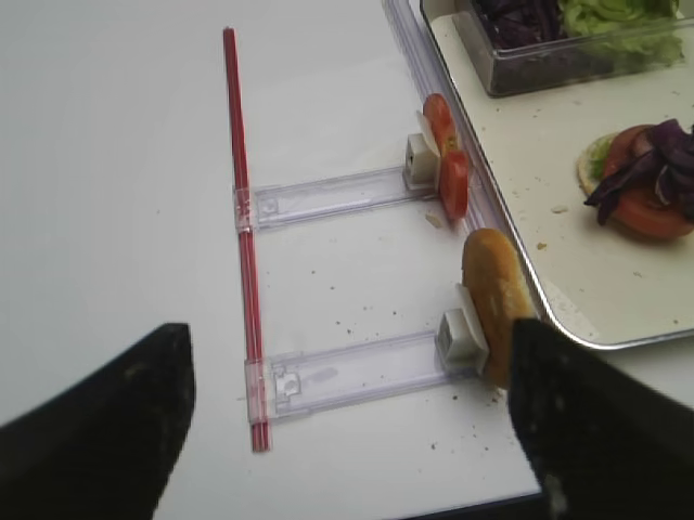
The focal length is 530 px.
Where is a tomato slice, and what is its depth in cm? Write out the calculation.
Position in the image: (453, 165)
Edge pixels: (452, 220), (455, 151)
Size in the image = √((455 - 452)² + (220 - 151)²) = 69 px
Physical size ≈ 4.7 cm
Depth = focal length × physical size / size in the image = 530 × 4.7 / 69 = 36.1 cm
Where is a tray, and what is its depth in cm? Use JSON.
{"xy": [615, 291], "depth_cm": 35.1}
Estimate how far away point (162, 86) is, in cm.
48.8
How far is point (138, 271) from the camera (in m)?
0.382
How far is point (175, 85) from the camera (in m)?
0.488
